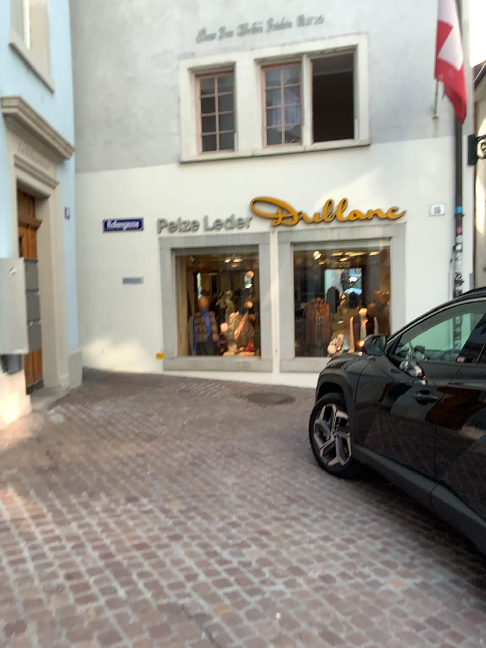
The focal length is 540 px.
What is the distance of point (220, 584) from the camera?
262 centimetres

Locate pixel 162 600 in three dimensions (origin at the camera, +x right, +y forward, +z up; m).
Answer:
(-0.37, 2.45, -1.27)

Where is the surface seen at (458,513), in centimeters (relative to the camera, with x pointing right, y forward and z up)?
(127, 317, -113)

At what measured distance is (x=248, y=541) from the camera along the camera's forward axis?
312 centimetres

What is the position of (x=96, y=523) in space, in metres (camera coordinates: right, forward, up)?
(-0.88, 3.19, -1.20)

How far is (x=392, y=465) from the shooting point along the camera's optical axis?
3480mm

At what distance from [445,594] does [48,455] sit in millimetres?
3144

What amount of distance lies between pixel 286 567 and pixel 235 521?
23.8 inches

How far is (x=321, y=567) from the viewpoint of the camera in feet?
9.50

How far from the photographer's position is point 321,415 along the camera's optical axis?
478cm

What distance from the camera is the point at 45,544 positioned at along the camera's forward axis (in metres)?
2.89

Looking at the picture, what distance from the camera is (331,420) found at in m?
4.64

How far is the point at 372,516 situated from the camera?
3.69 meters

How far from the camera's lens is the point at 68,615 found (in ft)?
7.47
